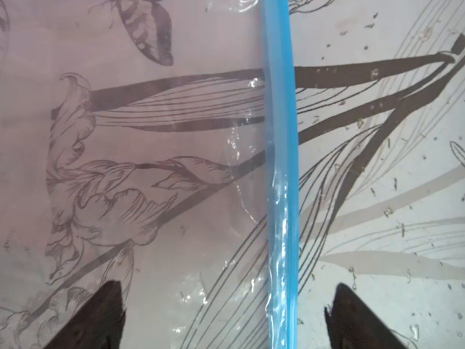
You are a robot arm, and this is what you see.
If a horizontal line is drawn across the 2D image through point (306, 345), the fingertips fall above it.
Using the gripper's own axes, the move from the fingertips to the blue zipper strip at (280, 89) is 2.6 centimeters right, 4.1 centimeters up and 7.5 centimeters forward.
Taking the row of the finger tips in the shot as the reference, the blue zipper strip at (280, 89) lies above it.
